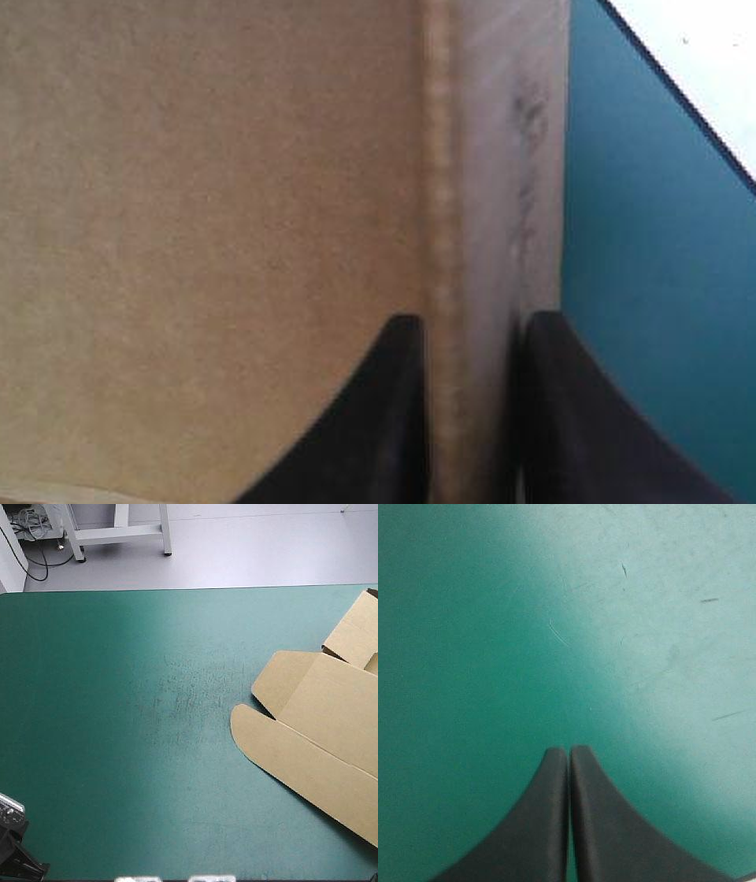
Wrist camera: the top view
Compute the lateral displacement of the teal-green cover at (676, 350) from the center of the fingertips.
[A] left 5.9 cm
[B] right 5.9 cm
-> B
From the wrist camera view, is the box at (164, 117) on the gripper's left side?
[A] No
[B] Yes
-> B
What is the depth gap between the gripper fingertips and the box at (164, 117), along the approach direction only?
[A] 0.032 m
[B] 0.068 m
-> B
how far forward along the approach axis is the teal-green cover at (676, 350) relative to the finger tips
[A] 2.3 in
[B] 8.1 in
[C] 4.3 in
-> C
